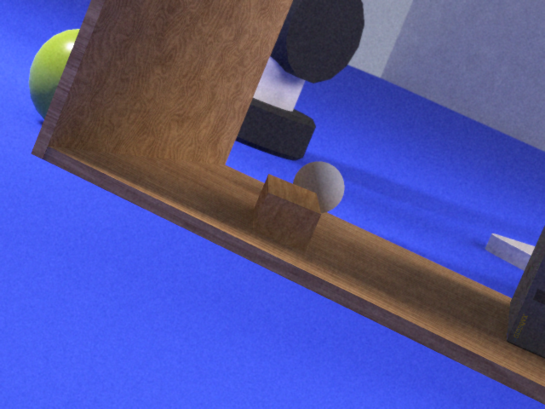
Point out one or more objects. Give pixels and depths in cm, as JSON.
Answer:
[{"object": "block", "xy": [286, 213], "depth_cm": 65.9}]

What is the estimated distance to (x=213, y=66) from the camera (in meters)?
0.786

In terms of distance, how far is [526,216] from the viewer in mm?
1579

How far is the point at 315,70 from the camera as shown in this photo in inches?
43.61

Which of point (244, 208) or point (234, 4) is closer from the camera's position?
point (244, 208)

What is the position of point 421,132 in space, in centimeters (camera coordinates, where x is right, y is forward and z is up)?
(27.4, 258.8, 13.2)

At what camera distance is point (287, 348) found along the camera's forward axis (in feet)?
1.604

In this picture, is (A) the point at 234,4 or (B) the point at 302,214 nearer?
(B) the point at 302,214

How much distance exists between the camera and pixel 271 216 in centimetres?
66.0

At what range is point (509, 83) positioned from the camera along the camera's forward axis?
219.07 inches

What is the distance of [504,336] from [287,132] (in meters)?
0.467

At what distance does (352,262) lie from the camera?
0.692m

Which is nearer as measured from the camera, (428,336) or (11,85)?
(428,336)

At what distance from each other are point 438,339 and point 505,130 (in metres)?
5.002

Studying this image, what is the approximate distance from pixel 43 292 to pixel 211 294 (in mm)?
106

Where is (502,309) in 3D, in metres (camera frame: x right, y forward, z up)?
(0.121, 0.743, -0.055)

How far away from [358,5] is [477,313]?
1.543ft

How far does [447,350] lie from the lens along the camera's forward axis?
0.591 meters
